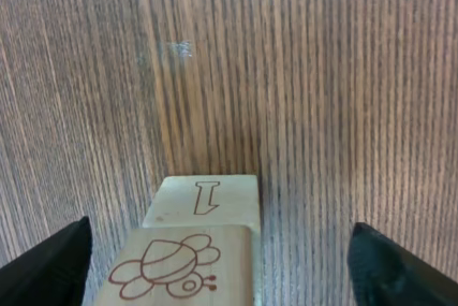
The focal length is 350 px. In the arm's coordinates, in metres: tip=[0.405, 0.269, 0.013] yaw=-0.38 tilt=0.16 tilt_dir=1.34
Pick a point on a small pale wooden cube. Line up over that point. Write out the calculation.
Small pale wooden cube: pixel (183, 264)
Going straight down, the gripper lands at: (221, 196)
Offset right in the image ≈ -0.006 m
Offset up in the image ≈ 0.008 m, after correcting for the viewing angle (in raw pixels, the point is below the landing spot)
Image right, in the arm's axes = (cos(yaw), sin(yaw)) = (cos(-0.38), sin(-0.38)) = (0.929, -0.371)
Image up, in the arm's axes = (-sin(yaw), cos(yaw)) = (0.371, 0.929)
Move = offset right · image right + offset up · image up = -0.006 · (0.929, -0.371) + 0.008 · (0.371, 0.929) = (-0.003, 0.010) m
New position = tip + move = (0.405, 0.269) + (-0.003, 0.010) = (0.402, 0.279) m
Distance to move = √((-0.003)² + 0.010²) = 0.010 m
Already lined up (within 0.02 m)? 0.010 < 0.02, so yes
